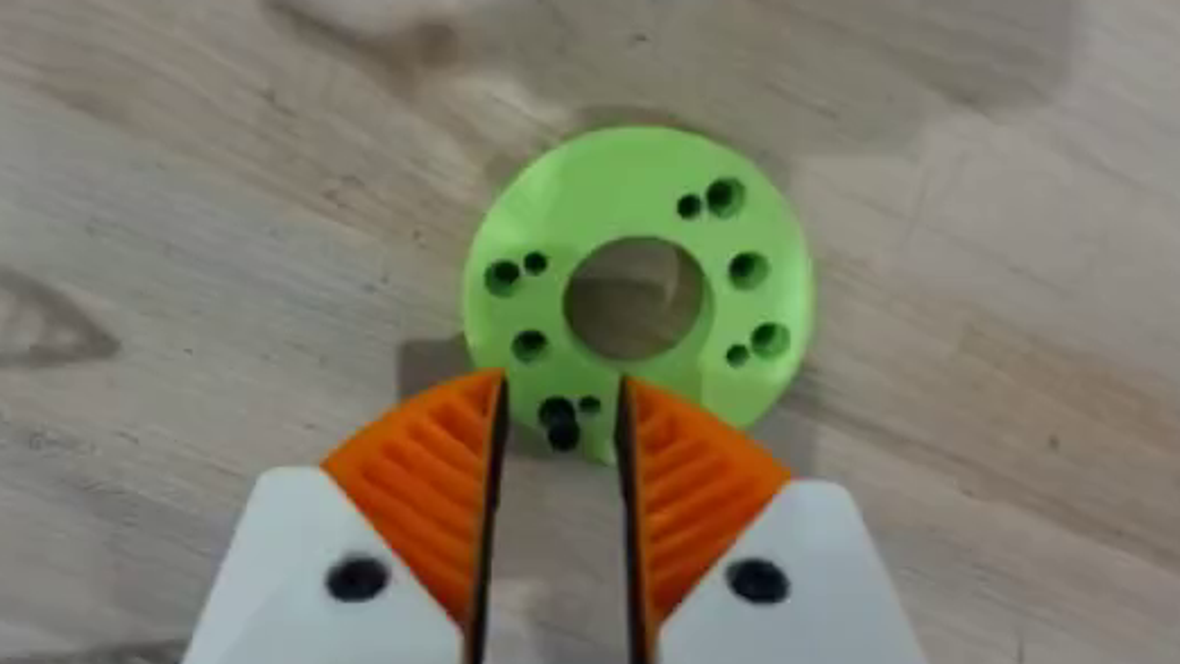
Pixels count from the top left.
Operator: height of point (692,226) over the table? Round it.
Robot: ~2 cm
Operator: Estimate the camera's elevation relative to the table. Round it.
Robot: ~23 cm
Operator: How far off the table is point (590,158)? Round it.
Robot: ~3 cm
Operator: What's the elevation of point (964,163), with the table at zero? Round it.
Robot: ~0 cm
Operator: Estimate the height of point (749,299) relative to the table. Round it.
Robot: ~2 cm
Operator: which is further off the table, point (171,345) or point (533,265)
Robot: Point (533,265)
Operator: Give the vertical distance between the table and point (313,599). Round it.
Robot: ~14 cm
